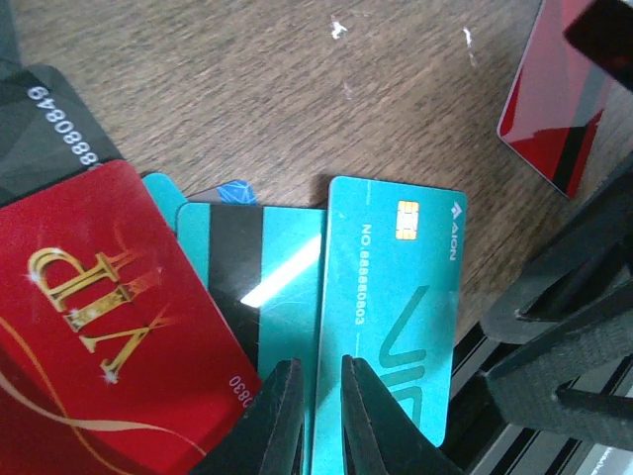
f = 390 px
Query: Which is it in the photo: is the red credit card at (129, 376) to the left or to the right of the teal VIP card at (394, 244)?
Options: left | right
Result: left
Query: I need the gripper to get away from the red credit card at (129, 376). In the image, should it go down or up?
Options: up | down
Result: down
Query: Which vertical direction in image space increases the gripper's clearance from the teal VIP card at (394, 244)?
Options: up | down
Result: down
